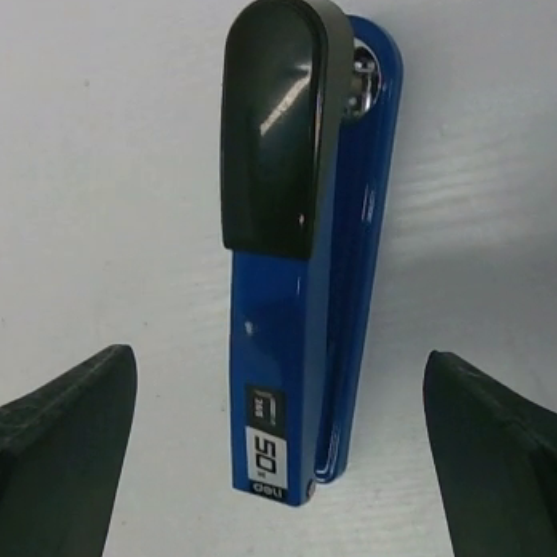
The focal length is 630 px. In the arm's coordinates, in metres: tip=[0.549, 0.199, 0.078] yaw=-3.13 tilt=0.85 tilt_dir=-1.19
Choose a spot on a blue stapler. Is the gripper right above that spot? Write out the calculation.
Blue stapler: at (311, 71)
Spot straight below the gripper: (313, 342)
Gap right in the image ≈ 0.006 m
Gap up in the image ≈ 0.068 m
Image right, in the arm's axes = (cos(yaw), sin(yaw)) = (cos(-3.13), sin(-3.13)) = (-1.000, -0.012)
Image up, in the arm's axes = (-sin(yaw), cos(yaw)) = (0.012, -1.000)
Move = gap right * image right + gap up * image up = 0.006 * (-1.000, -0.012) + 0.068 * (0.012, -1.000) = (-0.005, -0.068) m
Goal = tip + move = (0.549, 0.199) + (-0.005, -0.068) = (0.544, 0.131) m
Distance to move = sqrt((-0.005)^2 + (-0.068)^2) = 0.068 m
Lined up (within 0.02 m)? 0.068 >= 0.02, so no
